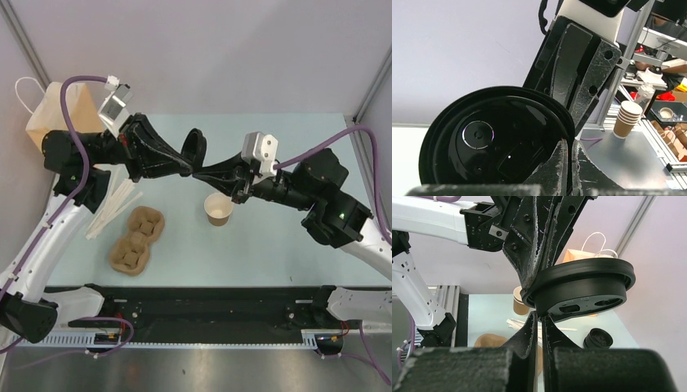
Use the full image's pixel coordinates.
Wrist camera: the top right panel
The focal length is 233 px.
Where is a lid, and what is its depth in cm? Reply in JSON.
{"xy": [493, 145], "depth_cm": 16.3}
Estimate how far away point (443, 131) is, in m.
0.145
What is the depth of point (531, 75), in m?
0.215
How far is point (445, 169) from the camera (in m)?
0.150
